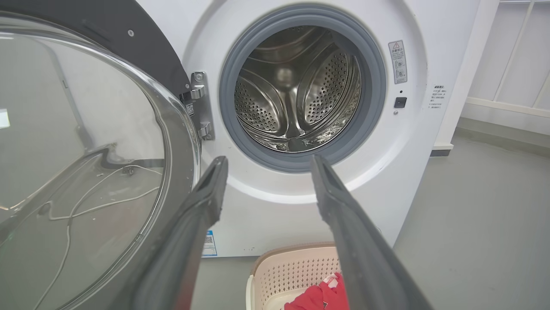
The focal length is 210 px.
how far away is point <109, 240> from the camera in this shot
=> 26.9 centimetres
How far does point <337, 289> lie from the point of view of this shot?
=> 50.1 centimetres
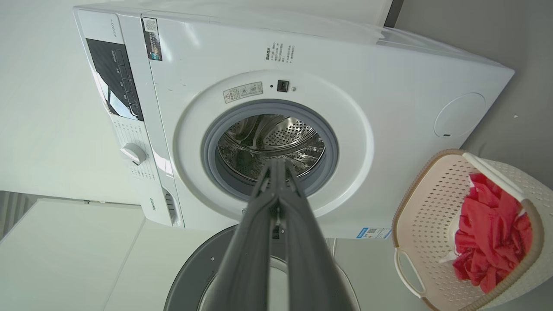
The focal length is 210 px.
how far away is point <252, 41> from the camera in this shot
=> 35.6 centimetres
How far does point <503, 293> lie from the point of view of this shot?
=> 30.2 centimetres
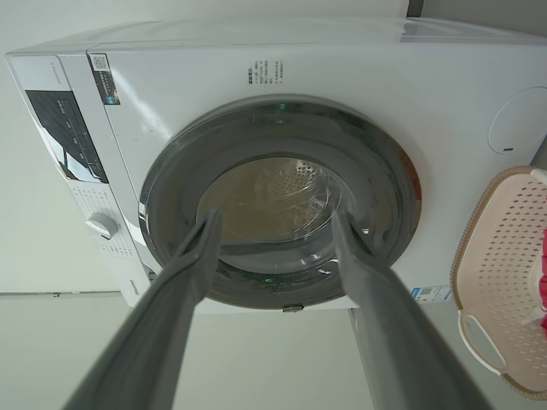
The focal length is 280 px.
how far away is point <10, 141> from the camera in this shot
=> 113.3 centimetres
How far does point <275, 394> lie from the point of view of this shot?
=> 119.9 centimetres
